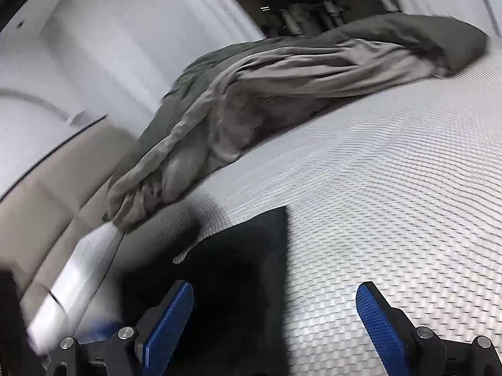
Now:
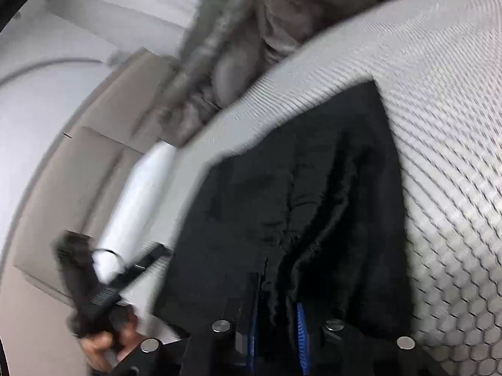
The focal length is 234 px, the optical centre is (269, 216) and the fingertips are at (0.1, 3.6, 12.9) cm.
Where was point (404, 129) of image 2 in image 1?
[296, 246]
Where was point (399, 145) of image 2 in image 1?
[291, 258]
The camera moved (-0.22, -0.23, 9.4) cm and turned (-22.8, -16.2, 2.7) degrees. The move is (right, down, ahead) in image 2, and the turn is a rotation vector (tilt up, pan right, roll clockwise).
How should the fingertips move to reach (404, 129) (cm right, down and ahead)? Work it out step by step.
Same point in image 1: (296, 246)
Lens distortion: too large to triangulate
Estimated depth ≈ 16.3 cm
Right of the camera ≈ 11.3 cm
Down from the camera ≈ -7.3 cm
From the fingertips = (right, down, depth) − fingertips = (11.3, -7.3, 16.3) − (0.1, 3.6, 12.9) = (11.2, -10.9, 3.4) cm
Between the fingers? no
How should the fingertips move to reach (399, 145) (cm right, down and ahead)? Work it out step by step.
Same point in image 1: (291, 258)
Lens distortion: too large to triangulate
Estimated depth ≈ 15.9 cm
Right of the camera ≈ 10.3 cm
Down from the camera ≈ -5.6 cm
From the fingertips = (right, down, depth) − fingertips = (10.3, -5.6, 15.9) − (0.1, 3.6, 12.9) = (10.2, -9.2, 3.0) cm
Between the fingers? no
